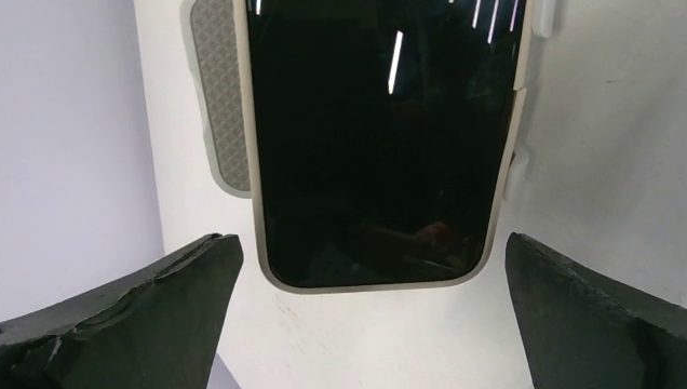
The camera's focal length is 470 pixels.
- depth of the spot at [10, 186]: 434mm
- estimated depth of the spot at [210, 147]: 147mm
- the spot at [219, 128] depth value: 144mm
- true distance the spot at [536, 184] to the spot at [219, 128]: 100mm
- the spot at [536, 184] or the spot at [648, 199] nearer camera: the spot at [648, 199]
